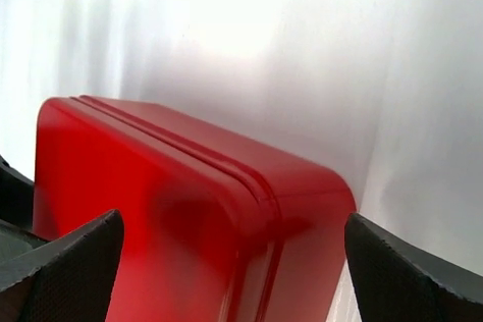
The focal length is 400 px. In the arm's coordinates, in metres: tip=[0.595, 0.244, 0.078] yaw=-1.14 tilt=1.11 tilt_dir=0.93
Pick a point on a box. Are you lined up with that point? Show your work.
Box: pixel (188, 268)
Spot straight below the gripper: (232, 223)
Offset right in the picture ≈ -0.007 m
Offset up in the picture ≈ -0.015 m
Picture right, in the arm's axes = (cos(yaw), sin(yaw)) = (cos(-1.14), sin(-1.14)) = (0.418, -0.909)
Picture up, in the arm's axes = (-sin(yaw), cos(yaw)) = (0.909, 0.418)
Move = offset right · picture right + offset up · picture up = -0.007 · (0.418, -0.909) + (-0.015) · (0.909, 0.418) = (-0.017, 0.000) m
New position = tip + move = (0.595, 0.244) + (-0.017, 0.000) = (0.578, 0.244) m
Distance to move = √((-0.017)² + 0.000²) = 0.017 m
Lined up (within 0.02 m)? 0.017 < 0.02, so yes
